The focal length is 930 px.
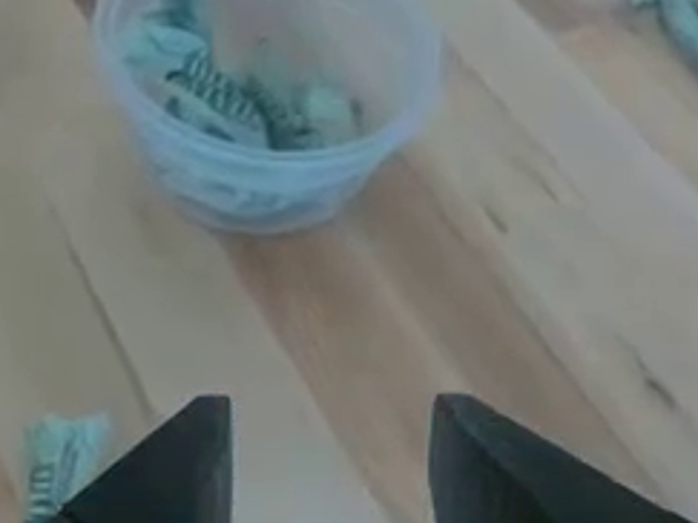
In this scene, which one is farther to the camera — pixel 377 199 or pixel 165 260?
pixel 377 199

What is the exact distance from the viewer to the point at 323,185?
10.63 inches

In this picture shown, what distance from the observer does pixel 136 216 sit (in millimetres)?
300

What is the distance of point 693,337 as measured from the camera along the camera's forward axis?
32.0 cm

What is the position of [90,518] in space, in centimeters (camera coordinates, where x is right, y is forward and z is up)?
(-2.0, 7.1, -2.0)

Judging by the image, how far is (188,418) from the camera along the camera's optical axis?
0.318ft

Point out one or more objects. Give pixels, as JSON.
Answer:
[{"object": "cup", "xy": [271, 150]}]

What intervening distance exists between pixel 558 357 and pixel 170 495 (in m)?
0.24

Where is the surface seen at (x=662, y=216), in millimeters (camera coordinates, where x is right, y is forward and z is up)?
(111, 351, 16)

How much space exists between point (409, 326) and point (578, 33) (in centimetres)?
17.6

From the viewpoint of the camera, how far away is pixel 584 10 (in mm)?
416

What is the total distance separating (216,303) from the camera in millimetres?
287

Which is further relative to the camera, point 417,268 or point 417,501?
point 417,268

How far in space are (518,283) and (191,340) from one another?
112 millimetres

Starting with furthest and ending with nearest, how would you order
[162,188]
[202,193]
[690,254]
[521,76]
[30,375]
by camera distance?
[521,76]
[690,254]
[162,188]
[202,193]
[30,375]

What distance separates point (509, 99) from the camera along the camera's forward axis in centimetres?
37.2

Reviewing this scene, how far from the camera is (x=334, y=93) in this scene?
0.31m

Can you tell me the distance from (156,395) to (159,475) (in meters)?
0.19
